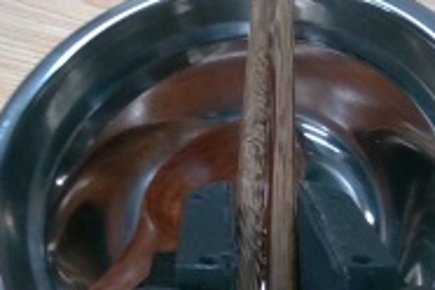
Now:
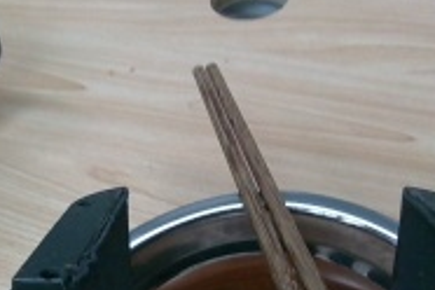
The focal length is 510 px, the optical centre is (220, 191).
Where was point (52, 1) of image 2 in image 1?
out of view
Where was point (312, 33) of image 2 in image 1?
out of view
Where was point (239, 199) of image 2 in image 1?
out of view
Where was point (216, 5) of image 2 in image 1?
out of view
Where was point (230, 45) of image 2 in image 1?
out of view
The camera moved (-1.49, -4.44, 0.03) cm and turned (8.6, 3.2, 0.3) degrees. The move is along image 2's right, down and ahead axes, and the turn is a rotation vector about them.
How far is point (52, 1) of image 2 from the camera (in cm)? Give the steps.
Match in image 1: out of view, so can't triangulate
Estimated depth: about 34.6 cm
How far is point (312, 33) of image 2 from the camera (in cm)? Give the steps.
Match in image 1: out of view, so can't triangulate
Estimated depth: about 29.0 cm
